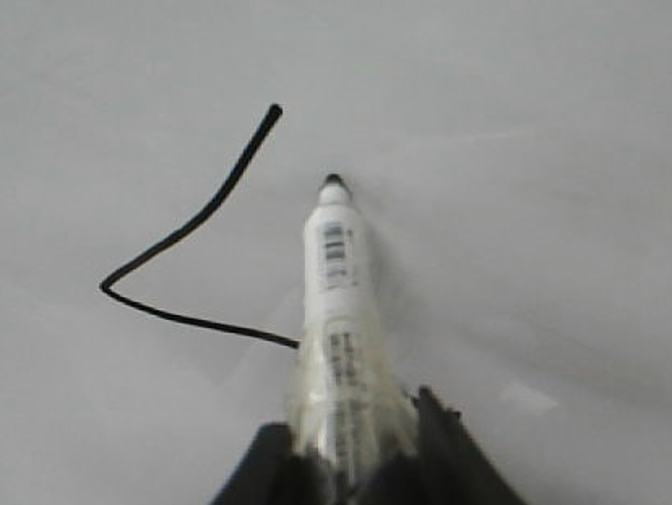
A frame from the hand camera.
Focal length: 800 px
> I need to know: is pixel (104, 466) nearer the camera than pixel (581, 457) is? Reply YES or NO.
NO
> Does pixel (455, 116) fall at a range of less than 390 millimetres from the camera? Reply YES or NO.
YES
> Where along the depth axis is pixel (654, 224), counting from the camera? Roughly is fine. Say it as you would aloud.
One hundred sixty-eight millimetres
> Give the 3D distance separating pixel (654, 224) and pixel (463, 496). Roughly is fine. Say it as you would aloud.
One hundred two millimetres
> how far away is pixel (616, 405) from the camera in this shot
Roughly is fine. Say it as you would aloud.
One hundred ninety millimetres
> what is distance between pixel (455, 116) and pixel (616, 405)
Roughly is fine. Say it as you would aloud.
Seventy-nine millimetres
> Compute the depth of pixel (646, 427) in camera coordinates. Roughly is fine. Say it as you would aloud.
One hundred eighty-nine millimetres
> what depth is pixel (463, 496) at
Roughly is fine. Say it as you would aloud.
Eighty-six millimetres
